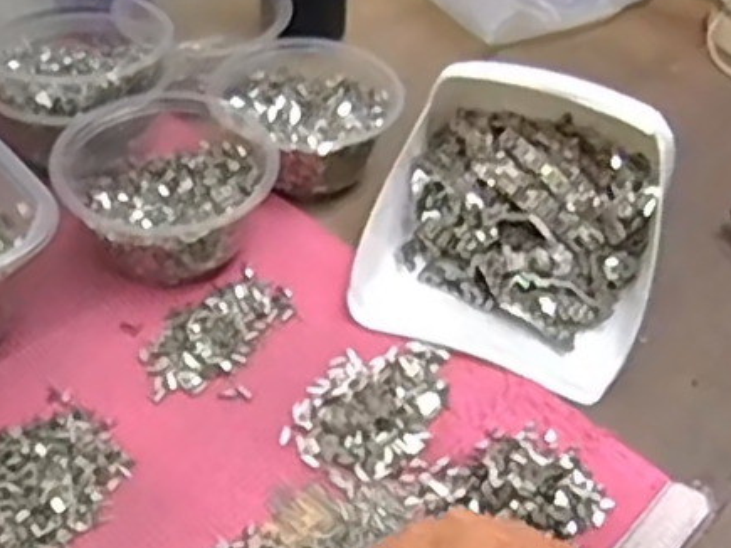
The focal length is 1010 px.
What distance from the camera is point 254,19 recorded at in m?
0.719

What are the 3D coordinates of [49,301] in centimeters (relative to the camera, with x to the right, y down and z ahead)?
(-16.7, 1.4, 53.2)

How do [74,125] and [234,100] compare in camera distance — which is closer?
[74,125]

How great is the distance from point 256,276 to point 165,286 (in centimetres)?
4.9

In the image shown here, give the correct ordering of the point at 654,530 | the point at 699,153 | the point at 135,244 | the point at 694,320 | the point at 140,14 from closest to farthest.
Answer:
1. the point at 654,530
2. the point at 135,244
3. the point at 694,320
4. the point at 140,14
5. the point at 699,153

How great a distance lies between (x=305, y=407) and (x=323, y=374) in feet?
0.074

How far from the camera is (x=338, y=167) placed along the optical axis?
1.957ft

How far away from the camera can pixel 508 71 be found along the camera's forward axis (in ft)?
1.869

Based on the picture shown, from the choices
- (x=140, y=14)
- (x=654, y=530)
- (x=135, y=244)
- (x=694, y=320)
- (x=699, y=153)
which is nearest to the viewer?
(x=654, y=530)

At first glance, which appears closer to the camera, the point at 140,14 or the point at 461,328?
the point at 461,328

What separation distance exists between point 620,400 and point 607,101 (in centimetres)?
16.6

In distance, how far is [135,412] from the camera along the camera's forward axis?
488mm

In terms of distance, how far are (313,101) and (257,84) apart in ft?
0.121

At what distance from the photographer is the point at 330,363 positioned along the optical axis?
514 millimetres

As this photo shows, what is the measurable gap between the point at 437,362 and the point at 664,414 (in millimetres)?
119

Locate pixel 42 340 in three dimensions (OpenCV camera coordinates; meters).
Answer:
(-0.165, 0.034, 0.516)

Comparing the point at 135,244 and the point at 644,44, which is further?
the point at 644,44

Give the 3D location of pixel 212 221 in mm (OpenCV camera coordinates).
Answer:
(-79, -28, 521)

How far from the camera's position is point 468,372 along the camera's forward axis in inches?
20.41

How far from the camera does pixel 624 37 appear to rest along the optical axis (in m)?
0.774

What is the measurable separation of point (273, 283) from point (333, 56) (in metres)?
0.173

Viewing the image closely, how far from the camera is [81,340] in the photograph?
51.8 cm

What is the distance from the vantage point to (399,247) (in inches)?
22.43
